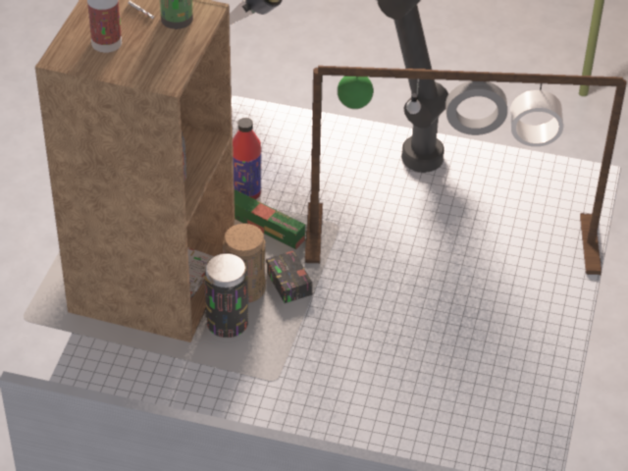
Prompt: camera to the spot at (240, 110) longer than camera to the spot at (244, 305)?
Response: yes

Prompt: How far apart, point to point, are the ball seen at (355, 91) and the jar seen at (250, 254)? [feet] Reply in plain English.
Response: Roughly 1.2 feet.

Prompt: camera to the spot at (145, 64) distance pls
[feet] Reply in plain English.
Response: 8.8 feet or so.

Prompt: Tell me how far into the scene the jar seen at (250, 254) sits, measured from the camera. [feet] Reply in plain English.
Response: Maybe 10.0 feet.

